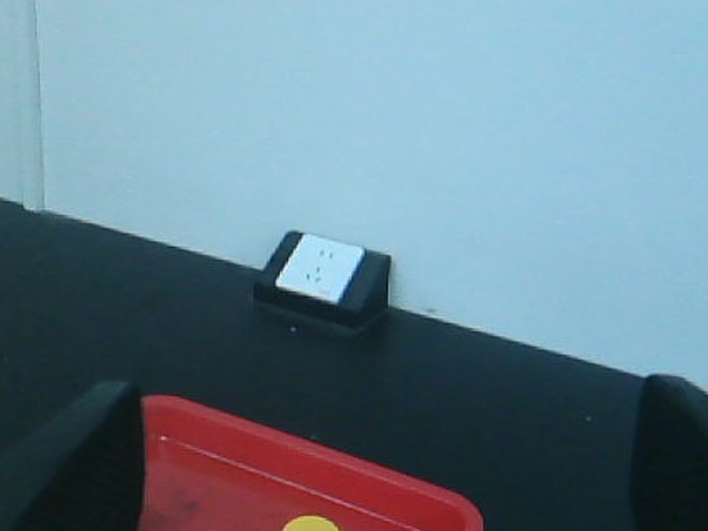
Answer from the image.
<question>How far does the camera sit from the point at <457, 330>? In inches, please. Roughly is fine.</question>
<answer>40 inches</answer>
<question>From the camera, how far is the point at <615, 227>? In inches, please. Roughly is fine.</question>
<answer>36 inches</answer>
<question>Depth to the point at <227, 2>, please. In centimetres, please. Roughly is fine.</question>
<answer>102 centimetres</answer>
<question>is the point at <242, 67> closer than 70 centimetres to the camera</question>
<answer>No</answer>
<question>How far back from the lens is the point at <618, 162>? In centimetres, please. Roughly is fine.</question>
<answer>88 centimetres</answer>
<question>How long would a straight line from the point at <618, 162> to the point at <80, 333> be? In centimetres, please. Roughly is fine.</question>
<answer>62 centimetres</answer>
